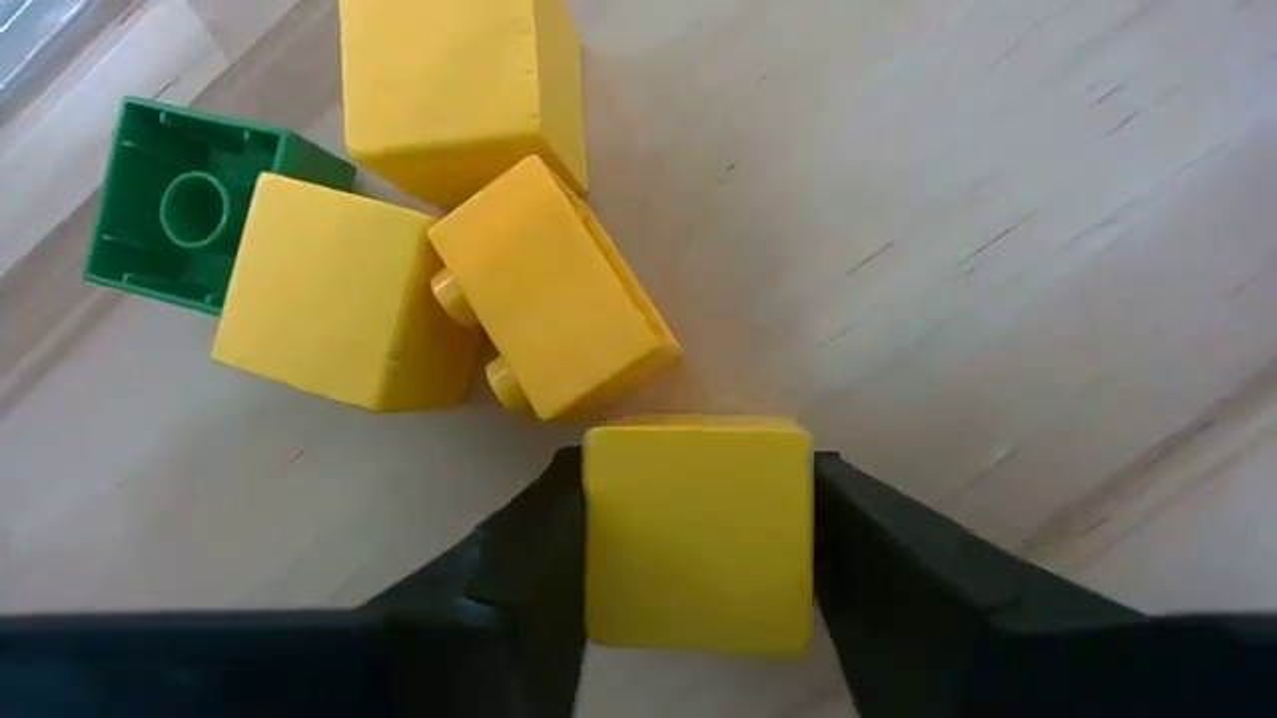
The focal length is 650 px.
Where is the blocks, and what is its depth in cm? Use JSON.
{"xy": [697, 531], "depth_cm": 8.5}
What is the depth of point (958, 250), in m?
0.11
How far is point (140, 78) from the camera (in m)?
0.13
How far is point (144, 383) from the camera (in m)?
0.13
